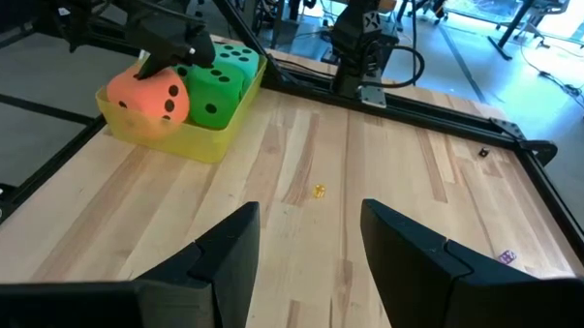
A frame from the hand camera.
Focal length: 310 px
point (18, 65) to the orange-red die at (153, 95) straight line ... 90.8 inches.
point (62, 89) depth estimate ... 74.0 inches.
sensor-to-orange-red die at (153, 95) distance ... 15.9 inches.
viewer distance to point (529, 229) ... 18.9 inches.
